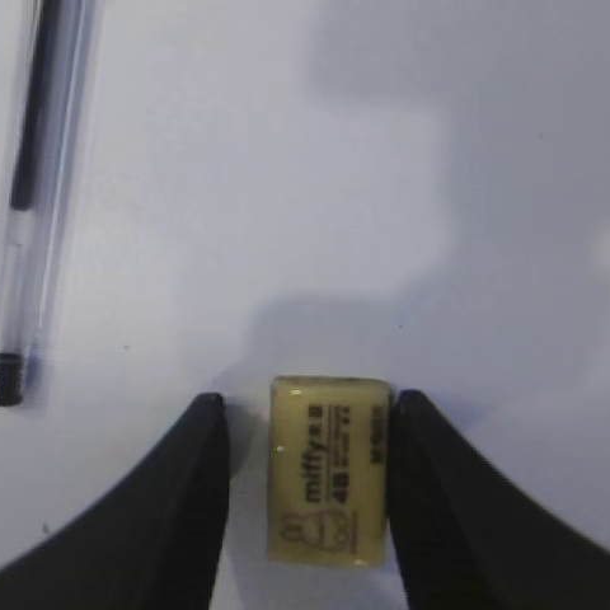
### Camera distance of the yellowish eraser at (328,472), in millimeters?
113 mm.

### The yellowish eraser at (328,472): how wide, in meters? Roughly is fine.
0.02 m.

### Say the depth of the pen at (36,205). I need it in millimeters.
125 mm.

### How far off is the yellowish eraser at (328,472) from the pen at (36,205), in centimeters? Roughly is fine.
8 cm.

